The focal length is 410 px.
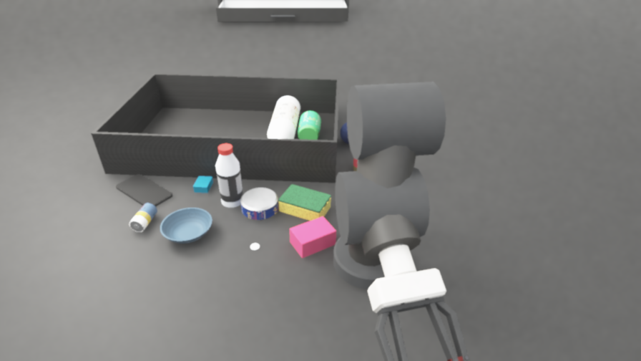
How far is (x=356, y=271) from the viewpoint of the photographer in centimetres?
76.7

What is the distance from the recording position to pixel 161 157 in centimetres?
103.9

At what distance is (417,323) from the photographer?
28.24 inches

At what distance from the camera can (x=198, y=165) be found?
104.6 cm

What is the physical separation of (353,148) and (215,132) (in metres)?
0.747

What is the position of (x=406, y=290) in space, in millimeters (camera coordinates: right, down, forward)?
(111, 141, 532)

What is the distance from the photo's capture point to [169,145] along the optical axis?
101.6 centimetres

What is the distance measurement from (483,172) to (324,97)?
0.546m

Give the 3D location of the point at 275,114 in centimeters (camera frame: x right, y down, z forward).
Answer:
(-13.1, -19.1, 120.6)

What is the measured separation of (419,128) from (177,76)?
101.0cm

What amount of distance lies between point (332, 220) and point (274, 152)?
0.226 m

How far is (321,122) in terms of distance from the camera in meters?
1.318

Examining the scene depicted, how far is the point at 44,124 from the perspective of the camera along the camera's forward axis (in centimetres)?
129.6

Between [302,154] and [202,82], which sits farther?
[202,82]

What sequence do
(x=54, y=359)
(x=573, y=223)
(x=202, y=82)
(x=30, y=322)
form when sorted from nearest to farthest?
(x=54, y=359) → (x=30, y=322) → (x=573, y=223) → (x=202, y=82)

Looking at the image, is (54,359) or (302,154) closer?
(54,359)

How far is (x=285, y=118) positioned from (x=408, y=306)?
29.77 inches

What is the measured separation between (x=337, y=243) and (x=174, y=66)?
1.256 metres

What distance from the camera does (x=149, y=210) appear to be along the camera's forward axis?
0.912 m

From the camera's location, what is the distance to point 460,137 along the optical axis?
1.258 metres

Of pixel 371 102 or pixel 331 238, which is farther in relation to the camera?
pixel 331 238

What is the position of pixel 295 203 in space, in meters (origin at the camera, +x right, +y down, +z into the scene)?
(-0.056, 0.051, 0.929)

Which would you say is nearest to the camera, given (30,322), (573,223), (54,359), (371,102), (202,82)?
(371,102)
